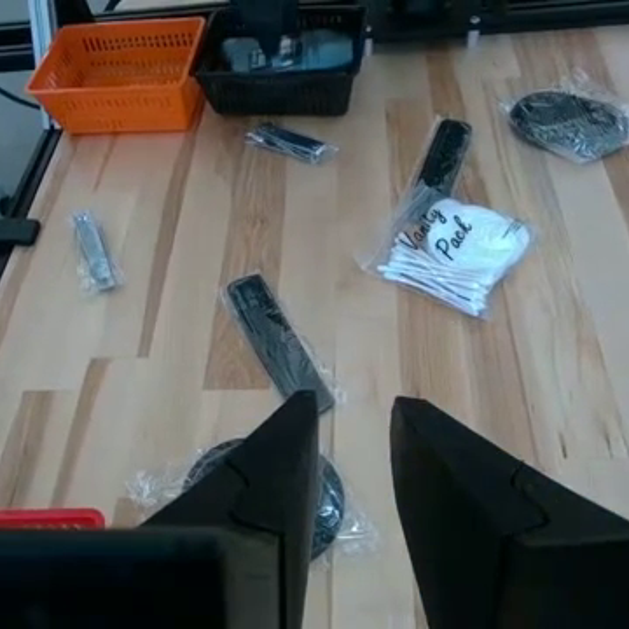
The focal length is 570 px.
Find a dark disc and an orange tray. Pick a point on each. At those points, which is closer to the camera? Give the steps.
Dark disc: pixel (573, 124), depth ≈ 48.0 cm
Orange tray: pixel (131, 63), depth ≈ 58.6 cm
Comparison: 48.0 < 58.6
Closer: dark disc
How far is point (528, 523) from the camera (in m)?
0.06
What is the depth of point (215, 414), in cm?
37.5
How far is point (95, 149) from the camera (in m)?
0.55
